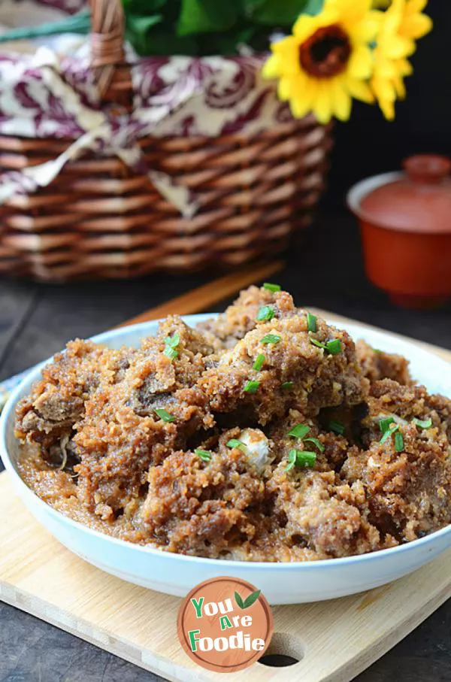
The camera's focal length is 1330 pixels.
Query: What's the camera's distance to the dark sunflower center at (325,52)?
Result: 826 mm
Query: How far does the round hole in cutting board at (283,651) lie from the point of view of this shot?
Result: 608 mm
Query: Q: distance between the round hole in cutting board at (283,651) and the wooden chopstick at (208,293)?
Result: 355 mm
